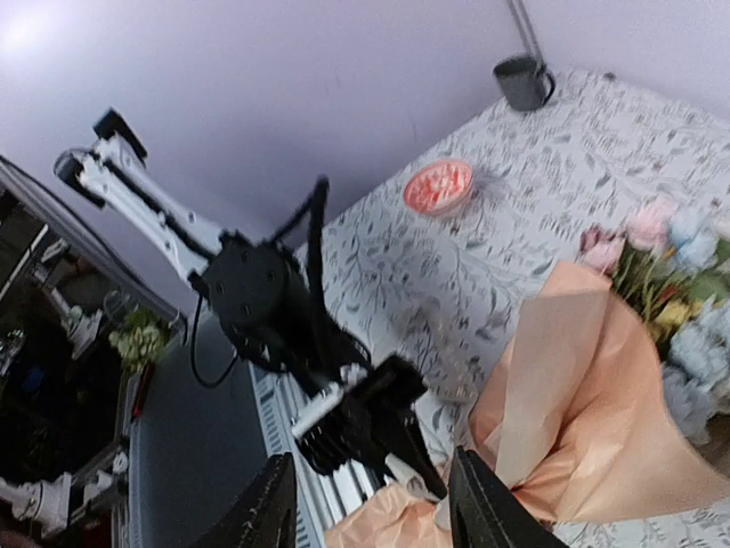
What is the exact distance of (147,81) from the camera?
1.809 feet

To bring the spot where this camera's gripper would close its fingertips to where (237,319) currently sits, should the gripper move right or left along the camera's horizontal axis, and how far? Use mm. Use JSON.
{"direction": "left", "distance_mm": 82}

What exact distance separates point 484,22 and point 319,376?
0.790 meters

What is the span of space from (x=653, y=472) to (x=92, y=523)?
0.991 metres

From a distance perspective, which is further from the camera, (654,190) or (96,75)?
(96,75)

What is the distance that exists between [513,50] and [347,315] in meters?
0.698

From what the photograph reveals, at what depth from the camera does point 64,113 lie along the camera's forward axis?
1.688 ft

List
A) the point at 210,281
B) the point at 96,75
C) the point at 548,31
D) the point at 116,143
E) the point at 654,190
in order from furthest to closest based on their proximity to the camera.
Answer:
the point at 548,31
the point at 96,75
the point at 654,190
the point at 116,143
the point at 210,281

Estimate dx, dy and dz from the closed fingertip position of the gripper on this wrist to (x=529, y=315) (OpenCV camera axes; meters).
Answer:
(0.105, -0.024, 0.145)

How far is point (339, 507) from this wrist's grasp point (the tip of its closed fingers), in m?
0.363

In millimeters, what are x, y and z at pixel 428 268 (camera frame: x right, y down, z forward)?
(87, -5, 547)

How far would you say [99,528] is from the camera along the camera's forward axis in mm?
580

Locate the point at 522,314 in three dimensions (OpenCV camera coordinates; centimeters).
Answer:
(10.0, 2.7, 23.5)

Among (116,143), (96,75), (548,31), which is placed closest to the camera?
(116,143)

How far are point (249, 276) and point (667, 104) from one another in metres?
0.685

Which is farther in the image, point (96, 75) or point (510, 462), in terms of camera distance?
point (96, 75)

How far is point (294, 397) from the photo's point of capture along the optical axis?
1.718 ft

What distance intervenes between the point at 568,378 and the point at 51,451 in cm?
361.7

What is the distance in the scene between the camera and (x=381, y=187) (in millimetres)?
742

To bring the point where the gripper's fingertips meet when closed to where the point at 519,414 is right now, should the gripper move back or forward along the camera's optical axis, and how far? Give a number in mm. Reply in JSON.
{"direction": "forward", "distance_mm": 152}

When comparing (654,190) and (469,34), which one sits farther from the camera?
(469,34)

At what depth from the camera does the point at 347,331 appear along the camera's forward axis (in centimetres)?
30.5

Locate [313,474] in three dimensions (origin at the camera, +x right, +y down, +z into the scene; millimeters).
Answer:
(-66, 248, 431)

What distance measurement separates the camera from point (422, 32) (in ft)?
2.197

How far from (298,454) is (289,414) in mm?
65

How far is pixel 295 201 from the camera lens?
79.0 cm

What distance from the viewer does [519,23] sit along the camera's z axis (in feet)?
2.295
